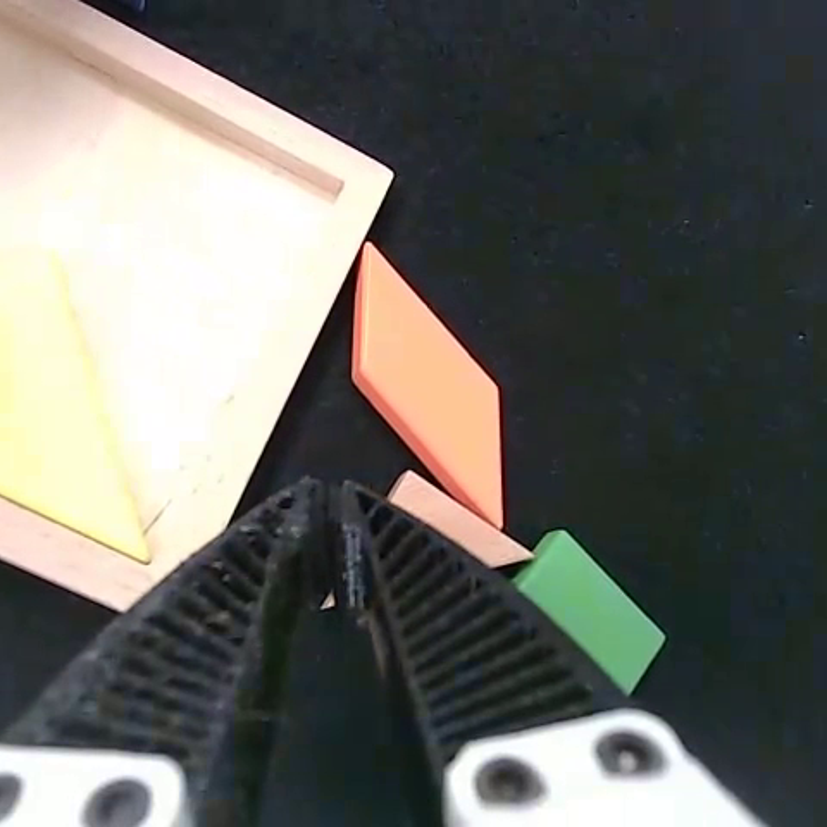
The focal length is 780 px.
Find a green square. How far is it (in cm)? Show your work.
Pixel: (562, 581)
Endpoints: (534, 552), (649, 666)
Span in pixels = √((649 − 534)² + (666 − 552)²) = 162 px
Real span ≈ 3.5 cm
Depth = focal length × real span ÷ span in pixels = 780 × 3.5 ÷ 162 = 16.9 cm
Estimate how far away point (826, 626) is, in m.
0.203
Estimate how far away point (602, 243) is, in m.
0.221
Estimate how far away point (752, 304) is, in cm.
23.0
